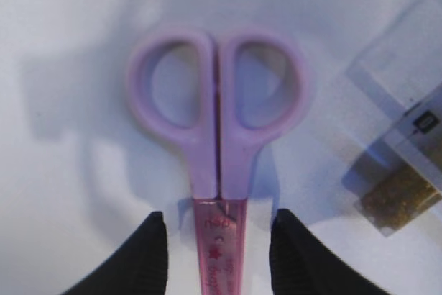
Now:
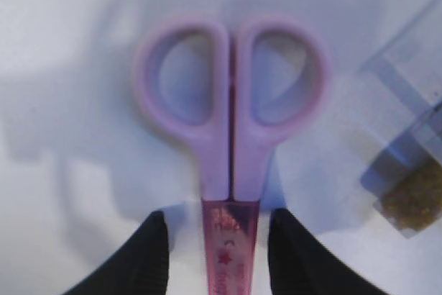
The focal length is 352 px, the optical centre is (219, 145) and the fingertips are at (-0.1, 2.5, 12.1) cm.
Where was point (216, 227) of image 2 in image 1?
[206, 224]
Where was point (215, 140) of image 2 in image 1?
[202, 143]
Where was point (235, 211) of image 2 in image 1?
[223, 209]
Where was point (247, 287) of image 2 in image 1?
[237, 281]
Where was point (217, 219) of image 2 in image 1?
[207, 216]
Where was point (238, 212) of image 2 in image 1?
[226, 210]
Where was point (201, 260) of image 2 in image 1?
[195, 255]
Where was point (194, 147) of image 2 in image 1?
[184, 149]
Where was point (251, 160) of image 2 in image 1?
[237, 161]
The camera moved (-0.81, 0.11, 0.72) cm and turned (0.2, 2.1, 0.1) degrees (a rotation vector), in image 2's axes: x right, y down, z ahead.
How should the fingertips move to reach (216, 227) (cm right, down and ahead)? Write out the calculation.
Match in image 1: (206, 224)
Lens distortion: small
Without the rotation = (206, 224) rotated by (-0.2, -2.1, -0.1) degrees = (193, 225)
Shift in x = 193 - 216 = -23 px
Pixels from centre = 193 - 219 = -26 px
Depth = (focal length · move right - pixels from centre · move ahead) / shift = (352 · (-0.81) - (-26) · 0.72) / (-23) = (-285.12 - (-18.72)) / (-23) = -266.4 / (-23) = 11.6 cm
Right of the camera = (x - centre x) · depth / focal length = (216 - 219) · 11.6 / 352 = -0.1 cm
Down from the camera = (y - centre y) · depth / focal length = (227 - 145) · 11.6 / 352 = 2.7 cm
Offset = (right, down, depth) - fingertips = (-0.1, 2.7, 11.6) - (-0.1, 2.5, 12.1) = (0.0, 0.2, -0.5) cm
Would the fingertips close on that exact spot? yes
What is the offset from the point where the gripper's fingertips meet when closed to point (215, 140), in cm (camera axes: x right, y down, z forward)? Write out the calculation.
Match in image 1: (202, 143)
Lens distortion: small
Without the rotation = (202, 143) rotated by (-0.2, -2.1, -0.1) degrees = (189, 144)
Shift in x = 189 - 215 = -26 px
Pixels from centre = 189 - 219 = -30 px
Depth = (focal length · move right - pixels from centre · move ahead) / shift = (352 · (-0.81) - (-30) · 0.72) / (-26) = (-285.12 - (-21.6)) / (-26) = -263.52 / (-26) = 10.1 cm
Right of the camera = (x - centre x) · depth / focal length = (215 - 219) · 10.1 / 352 = -0.1 cm
Down from the camera = (y - centre y) · depth / focal length = (140 - 145) · 10.1 / 352 = -0.1 cm
Offset = (right, down, depth) - fingertips = (-0.1, -0.1, 10.1) - (-0.1, 2.5, 12.1) = (0.0, -2.6, -2.0) cm
Would the fingertips close on that exact spot? no
